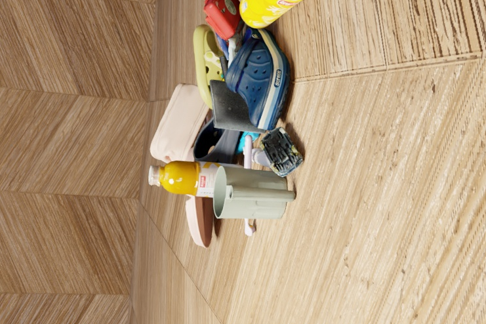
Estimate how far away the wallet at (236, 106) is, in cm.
110.8
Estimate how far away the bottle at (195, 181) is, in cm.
115.7
